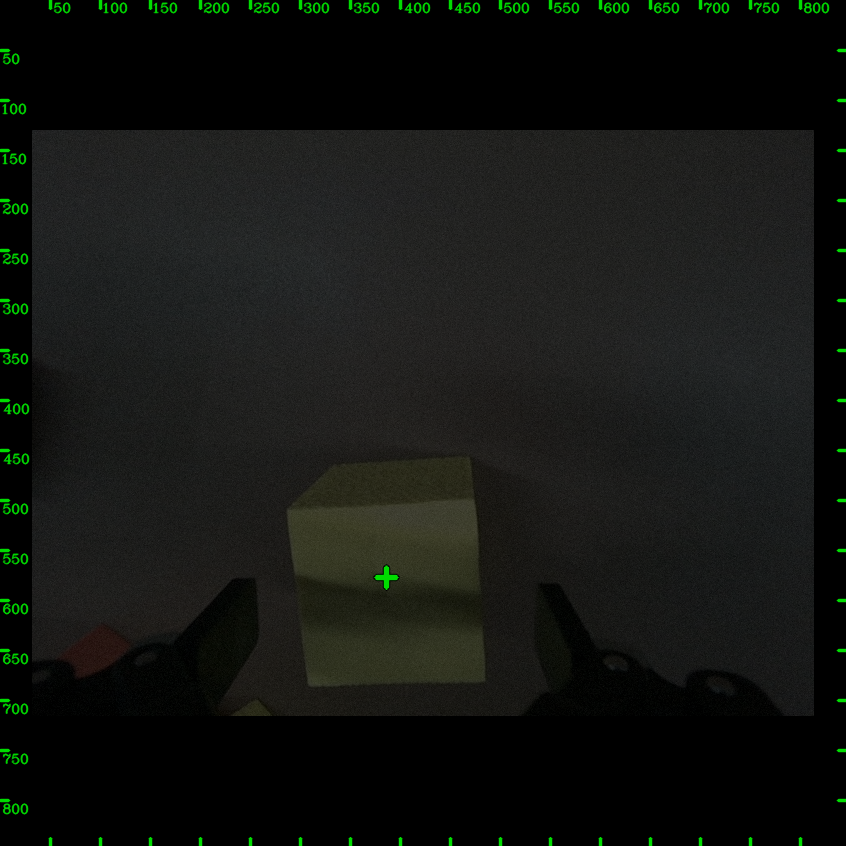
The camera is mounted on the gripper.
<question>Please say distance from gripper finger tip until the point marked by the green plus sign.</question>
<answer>1.9 centimetres</answer>
